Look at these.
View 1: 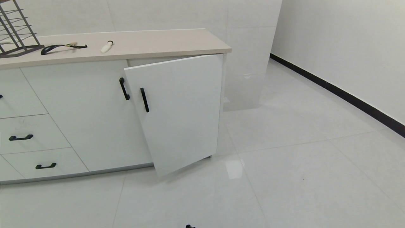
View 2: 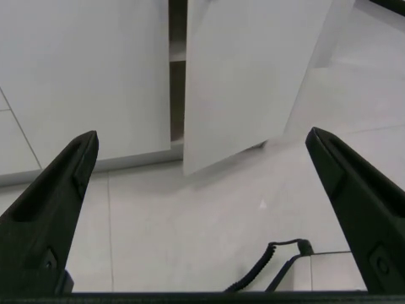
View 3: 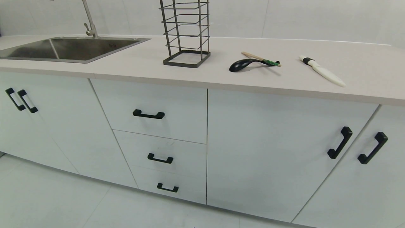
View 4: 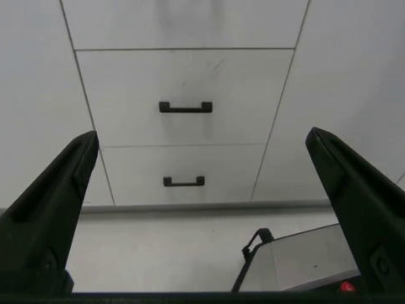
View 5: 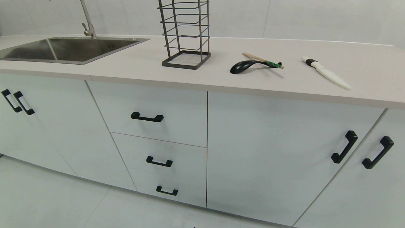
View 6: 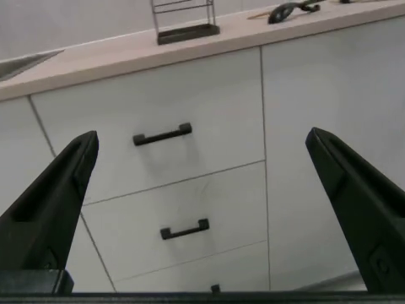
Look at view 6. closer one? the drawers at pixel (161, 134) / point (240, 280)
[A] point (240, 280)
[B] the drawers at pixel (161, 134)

[B]

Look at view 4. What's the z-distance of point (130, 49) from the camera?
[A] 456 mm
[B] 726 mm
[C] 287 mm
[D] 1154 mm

[A]

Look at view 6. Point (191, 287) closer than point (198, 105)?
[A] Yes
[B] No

[B]

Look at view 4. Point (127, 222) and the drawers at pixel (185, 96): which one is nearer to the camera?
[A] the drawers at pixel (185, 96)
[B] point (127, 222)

[A]

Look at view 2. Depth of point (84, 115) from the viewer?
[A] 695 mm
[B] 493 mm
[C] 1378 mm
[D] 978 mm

[A]

